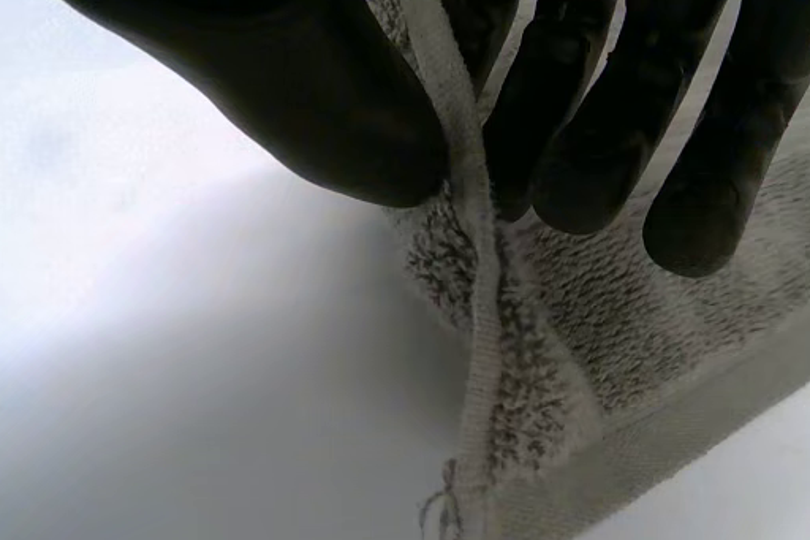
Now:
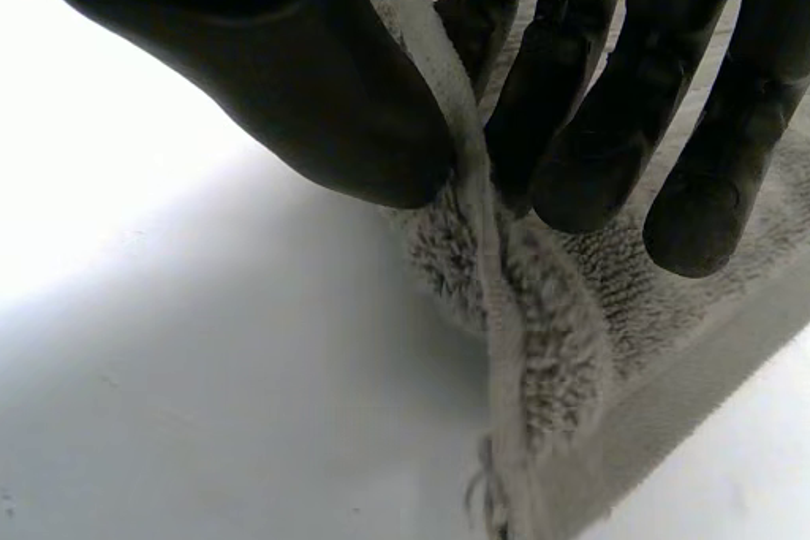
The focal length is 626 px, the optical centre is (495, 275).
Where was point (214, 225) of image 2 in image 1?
[217, 351]
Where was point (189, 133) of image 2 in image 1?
[199, 254]
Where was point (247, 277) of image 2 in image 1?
[246, 406]
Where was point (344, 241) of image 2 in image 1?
[345, 363]
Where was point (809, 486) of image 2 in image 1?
out of view
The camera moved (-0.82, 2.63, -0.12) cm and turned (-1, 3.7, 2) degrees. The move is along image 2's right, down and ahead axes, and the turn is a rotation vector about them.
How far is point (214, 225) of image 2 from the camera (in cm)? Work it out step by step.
Same point in image 1: (217, 351)
Lens distortion: small
With the camera's turn undone = (217, 351) rotated by (1, -3.7, -2) degrees = (171, 353)
Parallax in y = 353 - 225 = 128 px
Pixels from centre = 353 - 275 = 78 px
Depth = (focal length × move down - pixels from centre × move ahead) / parallax = (626 × 2.63 - 78 × (-0.12)) / 128 = (1646.38 - (-9.36)) / 128 = 1655.74 / 128 = 12.9 cm
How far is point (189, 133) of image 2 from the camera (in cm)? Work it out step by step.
Same point in image 1: (199, 254)
Lens distortion: small
With the camera's turn undone = (199, 254) rotated by (1, -3.7, -2) degrees = (147, 254)
Parallax in y = 254 - 133 = 121 px
Pixels from centre = 254 - 275 = -21 px
Depth = (focal length × move down - pixels from centre × move ahead) / parallax = (626 × 2.63 - (-21) × (-0.12)) / 121 = (1646.38 - 2.52) / 121 = 1643.86 / 121 = 13.6 cm
